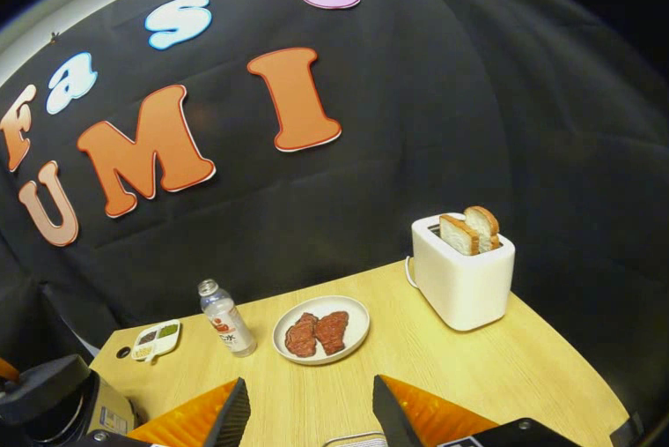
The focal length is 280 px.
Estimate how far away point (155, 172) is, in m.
0.61
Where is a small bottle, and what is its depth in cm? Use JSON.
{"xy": [216, 302], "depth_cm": 49.2}
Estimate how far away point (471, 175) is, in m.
0.63
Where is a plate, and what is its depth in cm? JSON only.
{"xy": [322, 305], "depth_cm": 61.0}
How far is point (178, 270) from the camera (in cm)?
74.6
